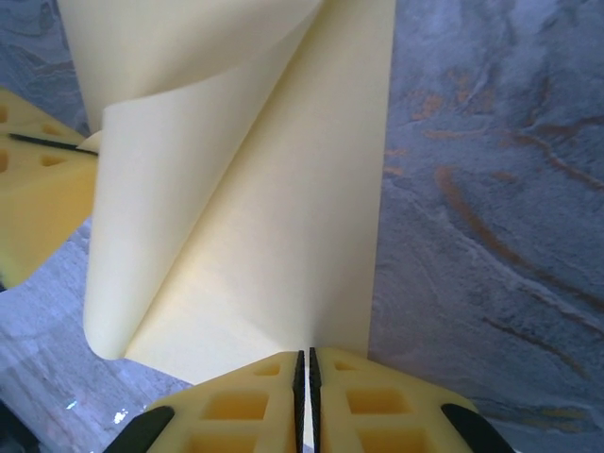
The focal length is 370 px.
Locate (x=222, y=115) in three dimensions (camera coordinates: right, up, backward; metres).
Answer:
(-0.018, 0.025, -0.082)

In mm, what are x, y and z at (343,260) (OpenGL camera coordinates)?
(9, -7, -81)

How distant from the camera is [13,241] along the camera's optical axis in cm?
9.2

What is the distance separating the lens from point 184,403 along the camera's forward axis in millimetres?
65

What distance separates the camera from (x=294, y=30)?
2.70 inches

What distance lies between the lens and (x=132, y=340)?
0.457 ft

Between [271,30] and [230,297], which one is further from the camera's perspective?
[230,297]

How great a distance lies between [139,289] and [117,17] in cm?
7.6

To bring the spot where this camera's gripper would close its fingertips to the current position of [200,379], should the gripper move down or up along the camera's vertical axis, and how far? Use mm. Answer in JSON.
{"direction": "down", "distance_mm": 18}

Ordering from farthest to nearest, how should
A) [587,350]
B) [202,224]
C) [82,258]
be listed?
1. [82,258]
2. [202,224]
3. [587,350]

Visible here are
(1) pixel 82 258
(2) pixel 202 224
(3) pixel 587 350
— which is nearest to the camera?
(3) pixel 587 350

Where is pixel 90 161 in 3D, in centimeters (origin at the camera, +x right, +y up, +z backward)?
(-6.1, 1.9, -10.5)

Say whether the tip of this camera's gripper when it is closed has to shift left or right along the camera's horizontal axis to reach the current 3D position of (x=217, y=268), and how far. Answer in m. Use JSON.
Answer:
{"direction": "left", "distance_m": 0.025}

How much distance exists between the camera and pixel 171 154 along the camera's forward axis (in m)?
0.094

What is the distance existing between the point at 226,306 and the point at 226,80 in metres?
0.061

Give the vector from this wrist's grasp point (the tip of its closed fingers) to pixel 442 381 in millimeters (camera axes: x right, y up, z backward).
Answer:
(29, 2, 15)

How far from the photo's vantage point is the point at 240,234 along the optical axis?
9.3 centimetres

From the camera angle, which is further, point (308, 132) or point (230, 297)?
point (230, 297)

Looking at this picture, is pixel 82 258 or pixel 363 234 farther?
pixel 82 258

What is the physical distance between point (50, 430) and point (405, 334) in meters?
0.311

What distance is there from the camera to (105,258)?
0.107 meters

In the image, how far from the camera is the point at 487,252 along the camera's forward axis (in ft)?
0.211

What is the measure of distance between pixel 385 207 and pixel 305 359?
0.149ft

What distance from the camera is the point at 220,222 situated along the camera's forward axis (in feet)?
0.311

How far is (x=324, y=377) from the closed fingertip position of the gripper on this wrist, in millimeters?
21

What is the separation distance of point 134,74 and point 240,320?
7.3cm

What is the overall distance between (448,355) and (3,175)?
0.109 meters
